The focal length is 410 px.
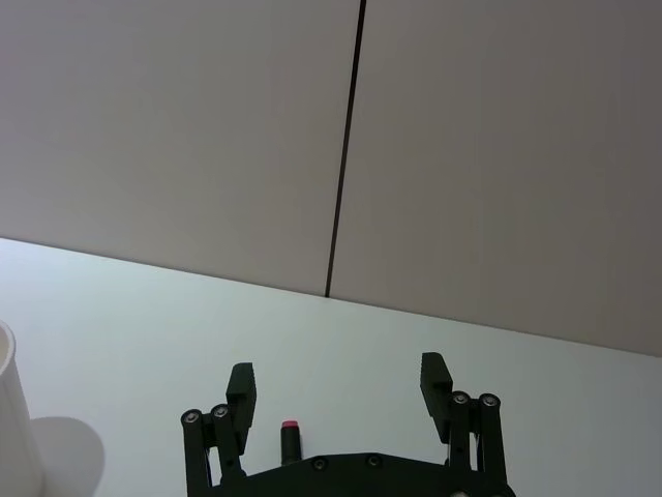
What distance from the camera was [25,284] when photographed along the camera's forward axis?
41.8 cm

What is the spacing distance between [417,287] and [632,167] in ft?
0.66

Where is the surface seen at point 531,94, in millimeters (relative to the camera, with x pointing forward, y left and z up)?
(289, -145, 110)

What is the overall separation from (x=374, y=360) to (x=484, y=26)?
0.28 m

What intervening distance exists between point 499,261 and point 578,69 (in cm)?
16.6

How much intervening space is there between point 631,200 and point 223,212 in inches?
13.79

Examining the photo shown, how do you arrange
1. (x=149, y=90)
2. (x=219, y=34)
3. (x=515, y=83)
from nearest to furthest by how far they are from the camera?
(x=515, y=83), (x=219, y=34), (x=149, y=90)

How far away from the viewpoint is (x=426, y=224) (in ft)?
1.20

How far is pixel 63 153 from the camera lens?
0.40 metres

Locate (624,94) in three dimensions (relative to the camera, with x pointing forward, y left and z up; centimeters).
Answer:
(27.6, -20.2, 10.5)

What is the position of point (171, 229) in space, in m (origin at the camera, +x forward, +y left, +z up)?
(0.426, 0.165, 0.020)

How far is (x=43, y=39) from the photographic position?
33.7 cm

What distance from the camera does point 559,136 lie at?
30.0cm

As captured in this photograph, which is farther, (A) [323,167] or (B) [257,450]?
(A) [323,167]

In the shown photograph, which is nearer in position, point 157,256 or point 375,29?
point 375,29

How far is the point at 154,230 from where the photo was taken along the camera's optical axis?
43.1 cm

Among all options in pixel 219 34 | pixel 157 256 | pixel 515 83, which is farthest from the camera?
pixel 157 256

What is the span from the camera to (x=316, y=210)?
1.255ft

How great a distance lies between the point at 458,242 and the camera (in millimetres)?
370

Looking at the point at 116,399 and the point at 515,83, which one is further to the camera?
the point at 116,399

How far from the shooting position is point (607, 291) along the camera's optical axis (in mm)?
364

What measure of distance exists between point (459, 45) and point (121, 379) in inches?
14.53

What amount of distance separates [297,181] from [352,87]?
0.315 ft
